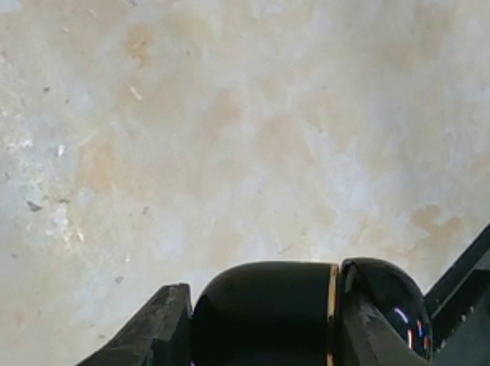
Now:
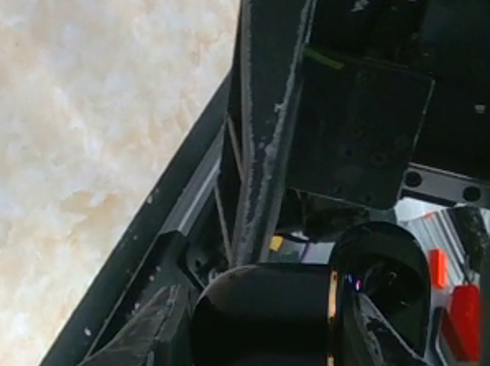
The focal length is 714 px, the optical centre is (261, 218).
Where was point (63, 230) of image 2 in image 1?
[406, 243]
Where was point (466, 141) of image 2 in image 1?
moved
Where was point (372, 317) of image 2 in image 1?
on the gripper
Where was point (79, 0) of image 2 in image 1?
out of view
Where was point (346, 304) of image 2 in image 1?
on the gripper
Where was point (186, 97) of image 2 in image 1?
out of view
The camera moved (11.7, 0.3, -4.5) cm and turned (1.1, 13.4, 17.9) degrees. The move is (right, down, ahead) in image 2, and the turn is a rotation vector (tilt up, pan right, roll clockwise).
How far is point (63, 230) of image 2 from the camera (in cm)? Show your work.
Same point in image 1: (406, 243)
Lens distortion: small
Corrected for the turn = (406, 243) rotated by (-1.1, -13.4, -17.9) degrees = (242, 237)
Shift in x = 242 - 63 = 179 px
Pixels from centre = 242 - 261 = -19 px
Depth = (focal length · move right - pixels from centre · move ahead) / shift = (714 · 11.7 - (-19) · (-4.5)) / 179 = (8353.8 - 85.5) / 179 = 8268.3 / 179 = 46.2 cm
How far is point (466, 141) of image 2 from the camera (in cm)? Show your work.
Same point in image 1: it moved, so can't triangulate
Estimated depth ≈ 22.6 cm
